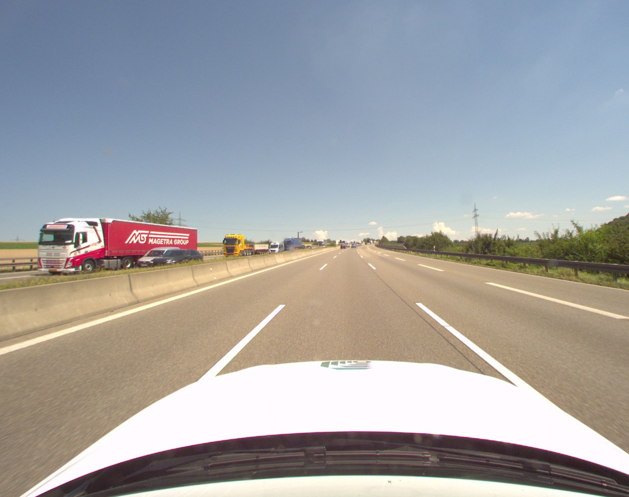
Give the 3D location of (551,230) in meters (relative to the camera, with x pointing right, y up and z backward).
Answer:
(16.51, 1.20, -20.05)

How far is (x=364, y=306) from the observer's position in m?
7.73

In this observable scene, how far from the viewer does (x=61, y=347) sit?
525cm

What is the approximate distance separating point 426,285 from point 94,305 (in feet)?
33.2

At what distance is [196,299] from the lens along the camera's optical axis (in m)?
9.53

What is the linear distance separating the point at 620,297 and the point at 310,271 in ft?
46.2

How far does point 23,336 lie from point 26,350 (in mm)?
1066

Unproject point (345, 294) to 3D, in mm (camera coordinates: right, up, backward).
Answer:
(1012, -1436, -9700)

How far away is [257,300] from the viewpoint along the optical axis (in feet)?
29.8

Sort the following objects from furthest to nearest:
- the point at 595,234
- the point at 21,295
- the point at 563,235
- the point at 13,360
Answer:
the point at 563,235, the point at 595,234, the point at 21,295, the point at 13,360

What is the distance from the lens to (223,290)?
11296mm

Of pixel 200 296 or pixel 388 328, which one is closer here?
pixel 388 328

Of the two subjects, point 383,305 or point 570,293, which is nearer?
point 383,305

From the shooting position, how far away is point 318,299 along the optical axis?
29.4ft

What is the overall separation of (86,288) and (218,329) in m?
3.94

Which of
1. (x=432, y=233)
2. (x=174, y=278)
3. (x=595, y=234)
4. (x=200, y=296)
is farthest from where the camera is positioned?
(x=432, y=233)

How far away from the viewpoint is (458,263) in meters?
23.6

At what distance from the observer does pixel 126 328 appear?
250 inches

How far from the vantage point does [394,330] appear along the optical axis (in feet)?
18.0

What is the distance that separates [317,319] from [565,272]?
1335 centimetres

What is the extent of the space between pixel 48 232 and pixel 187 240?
1419 cm

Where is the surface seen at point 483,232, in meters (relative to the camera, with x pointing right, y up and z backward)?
(18.50, 1.68, -32.01)
